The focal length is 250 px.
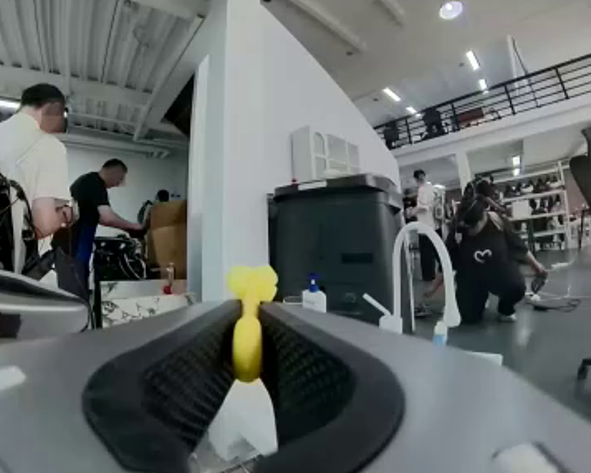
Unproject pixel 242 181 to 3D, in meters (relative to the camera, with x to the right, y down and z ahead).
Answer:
(-0.226, -0.236, 1.036)

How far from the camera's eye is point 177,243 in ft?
6.130

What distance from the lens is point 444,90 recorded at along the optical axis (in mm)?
4712

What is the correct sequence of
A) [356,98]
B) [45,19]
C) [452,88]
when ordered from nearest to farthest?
[45,19] → [452,88] → [356,98]

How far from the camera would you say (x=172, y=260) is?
1.862m

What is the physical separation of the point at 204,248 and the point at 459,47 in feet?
20.510

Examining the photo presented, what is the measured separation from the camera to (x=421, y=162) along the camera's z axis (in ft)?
16.519

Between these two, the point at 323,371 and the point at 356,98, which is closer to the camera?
the point at 323,371

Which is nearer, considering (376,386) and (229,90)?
(376,386)

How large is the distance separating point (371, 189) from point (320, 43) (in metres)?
5.759

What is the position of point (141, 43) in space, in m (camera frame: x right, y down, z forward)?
(-1.377, -1.718, 1.544)

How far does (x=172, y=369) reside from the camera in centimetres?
6.8

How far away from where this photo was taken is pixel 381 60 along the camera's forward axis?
494.4cm

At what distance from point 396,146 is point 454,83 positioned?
6.472 ft

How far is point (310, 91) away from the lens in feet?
8.820

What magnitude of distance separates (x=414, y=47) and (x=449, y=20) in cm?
97.8

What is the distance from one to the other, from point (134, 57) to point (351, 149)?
2.642 m

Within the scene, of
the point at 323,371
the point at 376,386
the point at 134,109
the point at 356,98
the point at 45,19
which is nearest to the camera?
the point at 376,386

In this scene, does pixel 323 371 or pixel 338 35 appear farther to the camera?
pixel 338 35

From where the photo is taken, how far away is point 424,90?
494.9 centimetres

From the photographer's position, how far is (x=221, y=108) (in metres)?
0.974

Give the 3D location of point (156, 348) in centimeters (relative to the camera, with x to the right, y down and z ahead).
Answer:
(-3.9, 3.4, 6.5)

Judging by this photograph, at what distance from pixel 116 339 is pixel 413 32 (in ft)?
22.042
